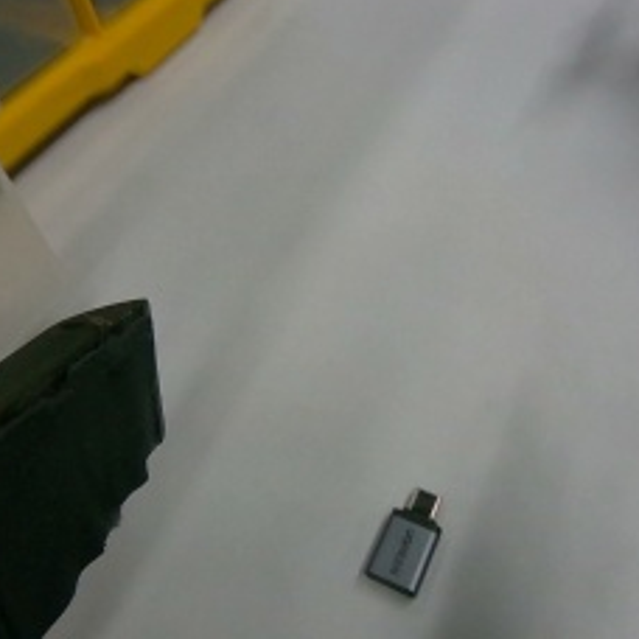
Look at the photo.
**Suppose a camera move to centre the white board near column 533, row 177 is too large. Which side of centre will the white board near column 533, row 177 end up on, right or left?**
left

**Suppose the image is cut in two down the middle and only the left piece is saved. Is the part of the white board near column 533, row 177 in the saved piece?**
no

